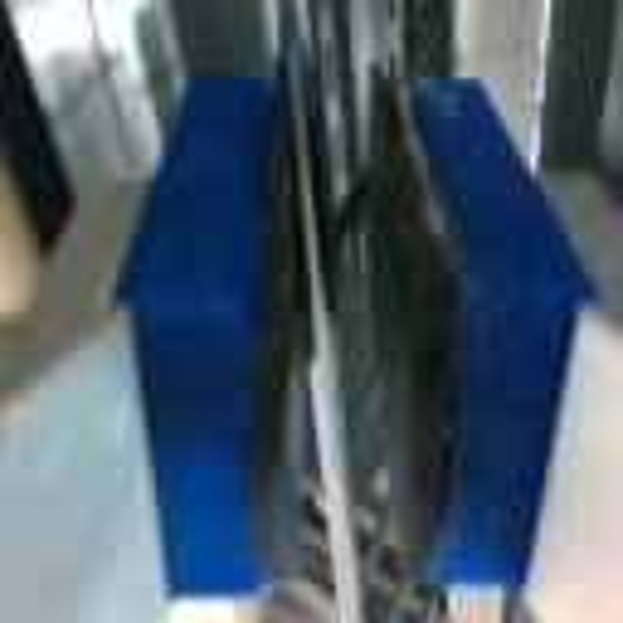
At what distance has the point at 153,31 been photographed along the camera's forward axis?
138 millimetres

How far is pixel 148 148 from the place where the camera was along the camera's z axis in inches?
5.67

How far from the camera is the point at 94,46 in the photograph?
13.0 cm

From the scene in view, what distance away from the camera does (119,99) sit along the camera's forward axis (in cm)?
13.6

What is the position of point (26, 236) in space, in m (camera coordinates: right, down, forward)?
(-0.066, -0.013, 0.140)

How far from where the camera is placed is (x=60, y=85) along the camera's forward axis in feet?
0.416

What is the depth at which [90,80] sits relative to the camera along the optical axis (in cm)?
13.1

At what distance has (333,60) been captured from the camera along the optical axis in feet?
0.676

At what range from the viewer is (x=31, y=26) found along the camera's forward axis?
118 mm

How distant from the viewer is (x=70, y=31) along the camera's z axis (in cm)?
12.5

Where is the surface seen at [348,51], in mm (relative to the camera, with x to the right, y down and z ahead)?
(12, -65, 204)

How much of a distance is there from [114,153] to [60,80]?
0.061 ft

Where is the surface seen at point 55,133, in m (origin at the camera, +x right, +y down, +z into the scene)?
(-0.055, -0.028, 0.130)
